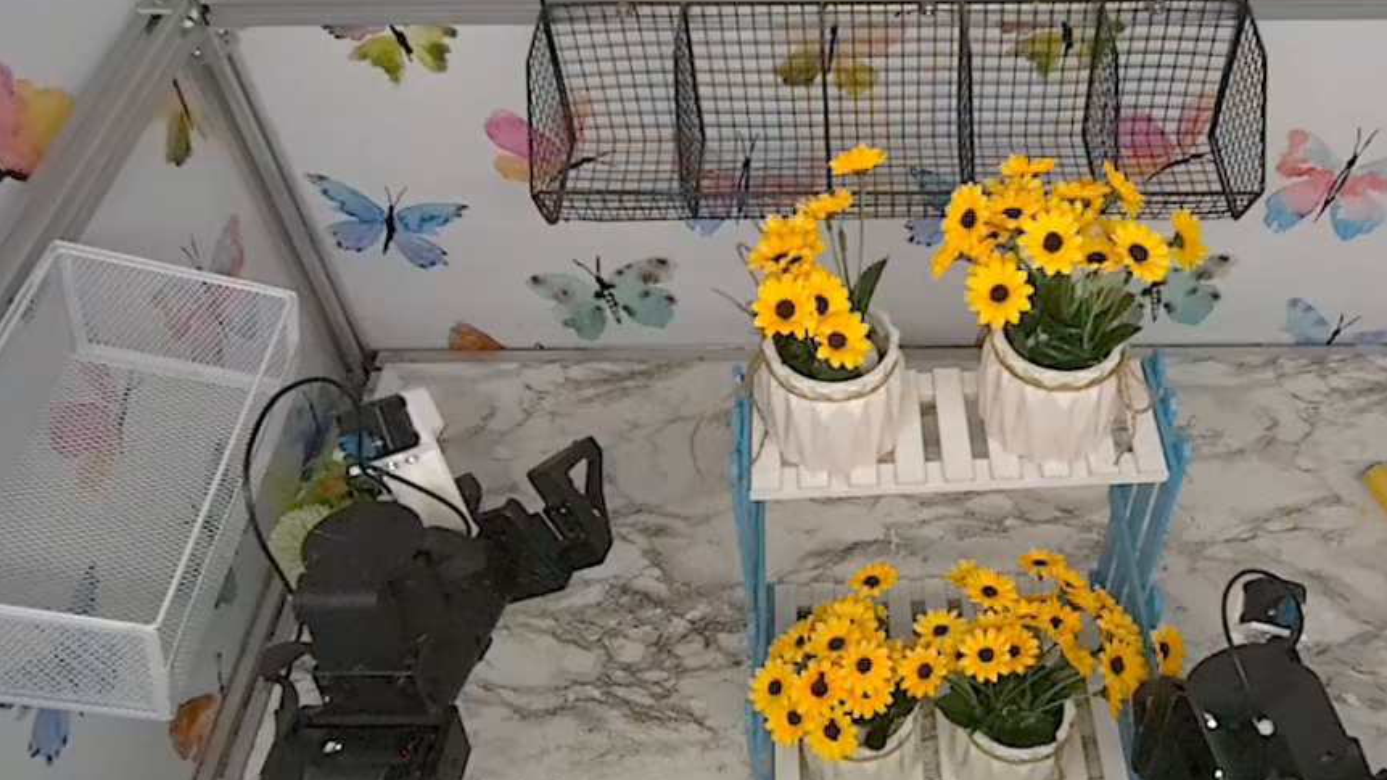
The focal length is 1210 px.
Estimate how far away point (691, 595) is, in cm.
105.4
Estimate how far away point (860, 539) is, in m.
1.089
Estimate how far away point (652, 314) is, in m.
1.234
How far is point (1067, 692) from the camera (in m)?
0.869
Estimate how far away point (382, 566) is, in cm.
57.4
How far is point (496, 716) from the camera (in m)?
0.978
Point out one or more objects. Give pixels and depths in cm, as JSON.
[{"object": "blue white two-tier shelf", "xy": [945, 623], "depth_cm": 82.6}]
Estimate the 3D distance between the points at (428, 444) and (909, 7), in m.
0.519
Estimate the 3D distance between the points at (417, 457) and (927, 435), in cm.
31.6
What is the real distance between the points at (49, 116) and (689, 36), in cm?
45.0
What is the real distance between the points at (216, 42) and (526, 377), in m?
0.396
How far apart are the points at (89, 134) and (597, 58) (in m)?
0.361
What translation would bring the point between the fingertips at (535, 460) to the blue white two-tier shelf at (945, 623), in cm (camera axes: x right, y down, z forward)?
26.8, 11.0, 4.0
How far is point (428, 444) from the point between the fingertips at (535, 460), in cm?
11.0
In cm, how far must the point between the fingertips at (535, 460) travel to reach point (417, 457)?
11.2
